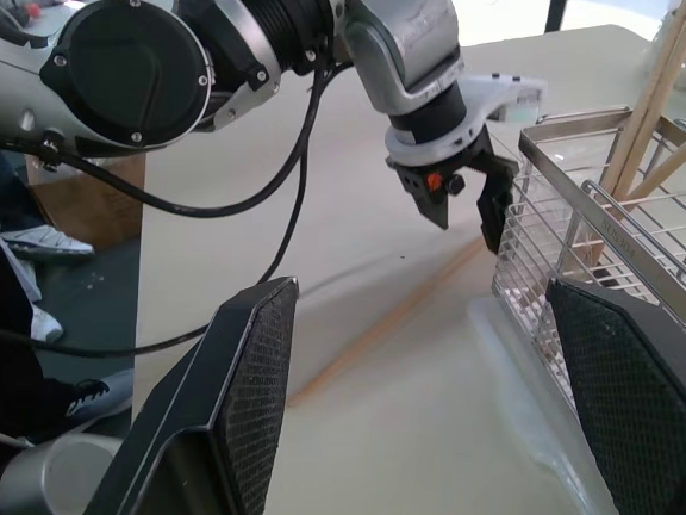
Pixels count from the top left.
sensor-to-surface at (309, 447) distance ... 0.278 m.
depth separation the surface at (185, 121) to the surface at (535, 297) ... 0.085 m.
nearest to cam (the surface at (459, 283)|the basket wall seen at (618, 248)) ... The basket wall seen at (618, 248).
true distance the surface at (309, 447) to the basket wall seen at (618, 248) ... 0.198 m.
